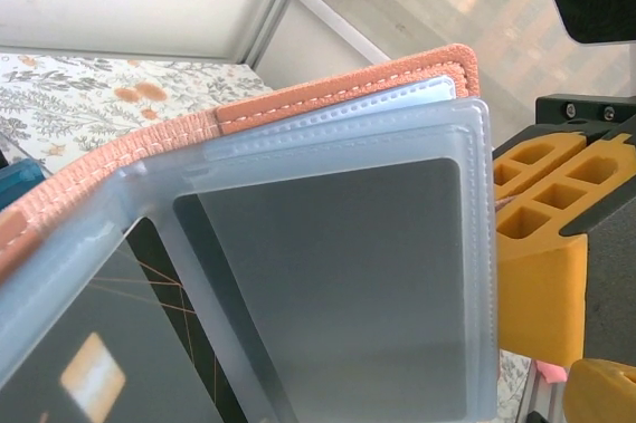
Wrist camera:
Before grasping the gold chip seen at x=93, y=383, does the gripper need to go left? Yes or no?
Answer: Yes.
